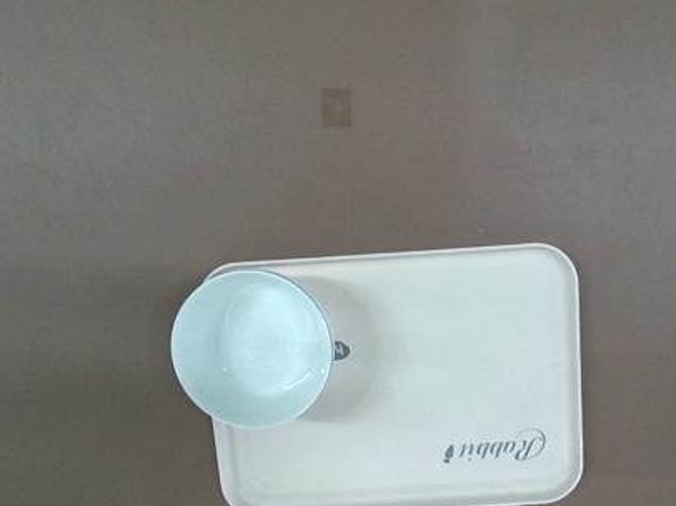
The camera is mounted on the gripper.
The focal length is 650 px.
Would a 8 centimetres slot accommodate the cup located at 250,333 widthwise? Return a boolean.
false

